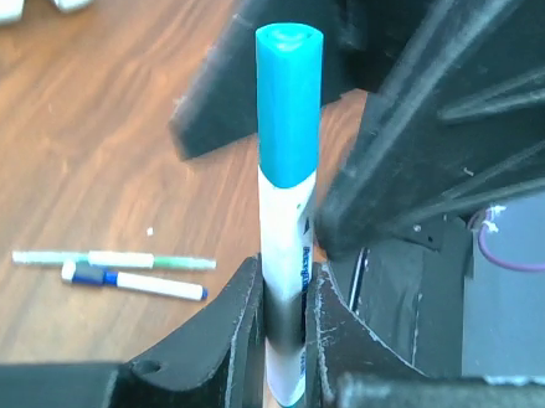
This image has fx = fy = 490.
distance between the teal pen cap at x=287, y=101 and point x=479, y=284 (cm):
48.8
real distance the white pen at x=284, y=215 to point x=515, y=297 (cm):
50.2
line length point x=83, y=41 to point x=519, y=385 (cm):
57.9
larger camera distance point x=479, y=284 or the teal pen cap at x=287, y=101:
point x=479, y=284
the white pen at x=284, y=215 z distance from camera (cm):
10.3
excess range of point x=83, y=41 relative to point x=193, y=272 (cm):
11.2
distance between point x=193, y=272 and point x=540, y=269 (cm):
40.8
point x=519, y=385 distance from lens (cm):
3.4
